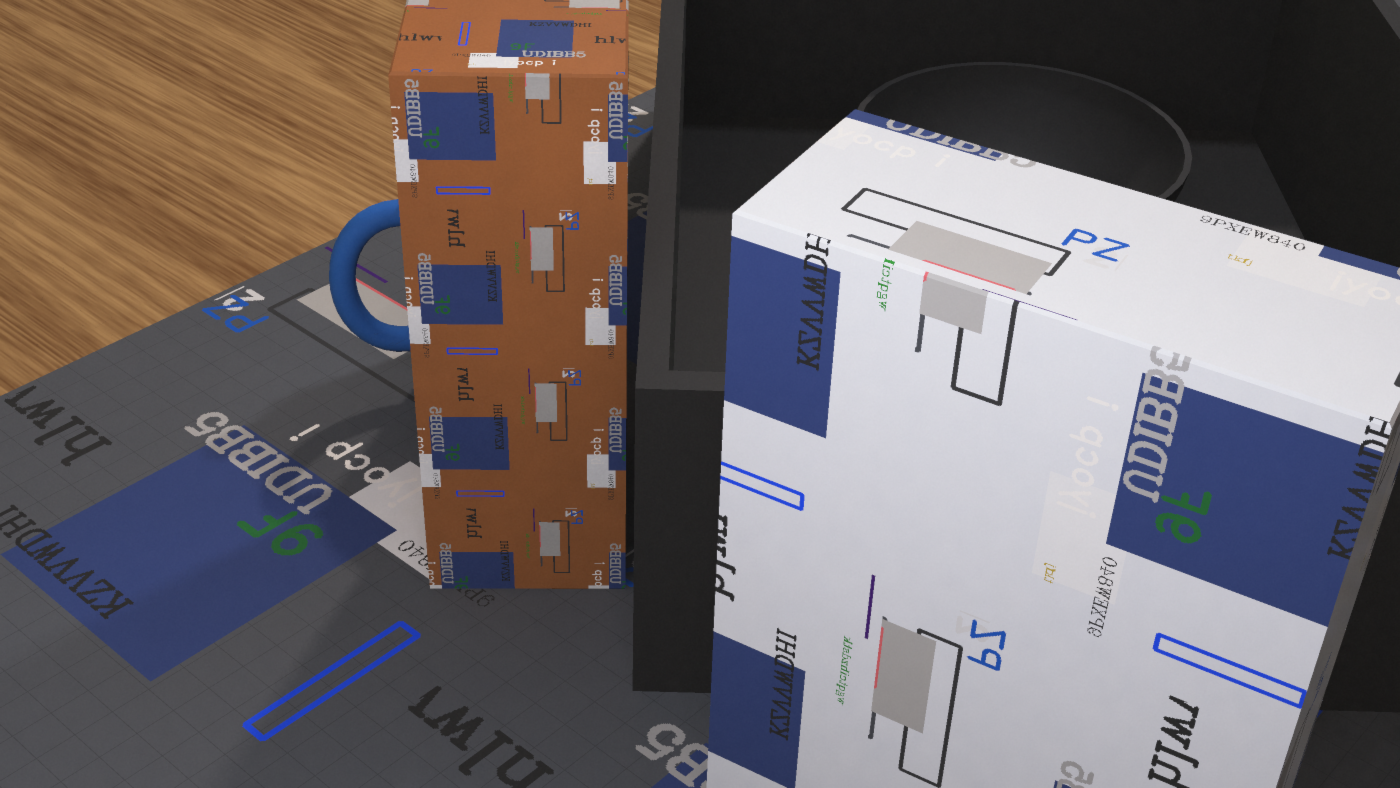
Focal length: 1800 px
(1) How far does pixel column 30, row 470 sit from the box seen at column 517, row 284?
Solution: 0.231 meters
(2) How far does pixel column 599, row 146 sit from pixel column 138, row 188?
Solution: 1.647 meters
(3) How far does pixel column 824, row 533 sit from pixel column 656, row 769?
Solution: 0.149 meters
